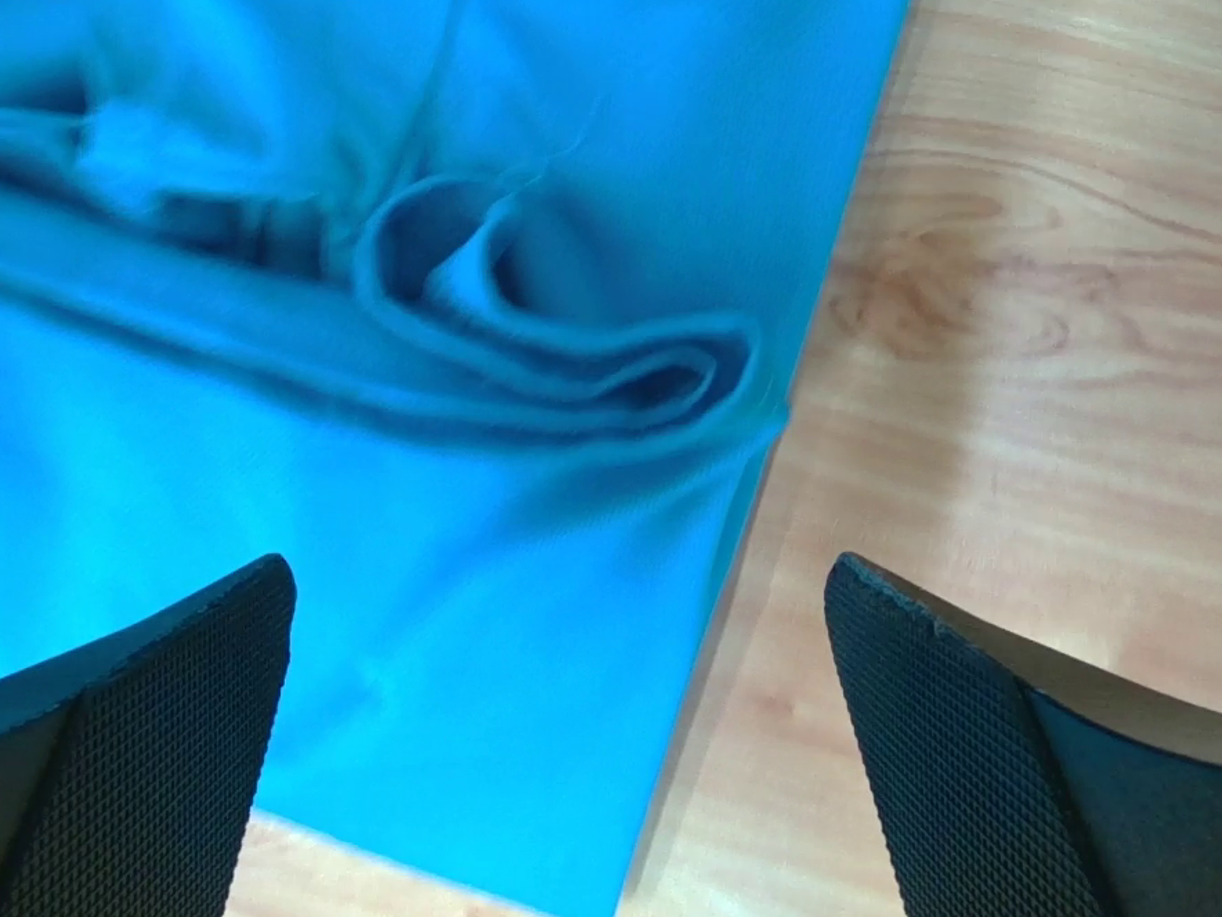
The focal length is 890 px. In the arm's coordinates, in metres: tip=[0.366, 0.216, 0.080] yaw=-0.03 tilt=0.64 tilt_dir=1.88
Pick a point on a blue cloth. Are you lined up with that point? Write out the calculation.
Blue cloth: at (324, 248)
Going straight down, the gripper lands at: (621, 470)
Gap right in the image ≈ -0.066 m
Gap up in the image ≈ 0.048 m
Image right, in the arm's axes = (cos(yaw), sin(yaw)) = (cos(-0.03), sin(-0.03)) = (1.000, -0.030)
Image up, in the arm's axes = (-sin(yaw), cos(yaw)) = (0.030, 1.000)
Move = gap right × image right + gap up × image up = -0.066 × (1.000, -0.030) + 0.048 × (0.030, 1.000) = (-0.065, 0.050) m
Target = tip + move = (0.366, 0.216) + (-0.065, 0.050) = (0.301, 0.266) m
Distance to move = √((-0.065)² + 0.050²) = 0.082 m
Lined up (within 0.02 m)? 0.082 ≥ 0.02, so no
